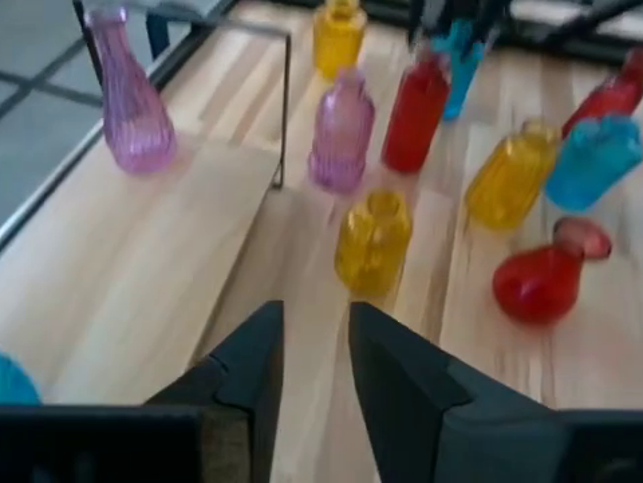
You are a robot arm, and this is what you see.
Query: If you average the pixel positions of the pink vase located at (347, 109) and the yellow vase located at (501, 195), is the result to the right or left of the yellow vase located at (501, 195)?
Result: left
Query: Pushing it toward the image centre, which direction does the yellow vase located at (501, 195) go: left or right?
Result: left
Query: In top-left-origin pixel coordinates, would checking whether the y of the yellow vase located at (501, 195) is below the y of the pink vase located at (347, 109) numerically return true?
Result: no
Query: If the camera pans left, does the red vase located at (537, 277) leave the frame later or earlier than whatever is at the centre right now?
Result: earlier
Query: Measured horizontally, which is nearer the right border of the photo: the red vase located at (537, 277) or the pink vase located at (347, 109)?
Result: the red vase
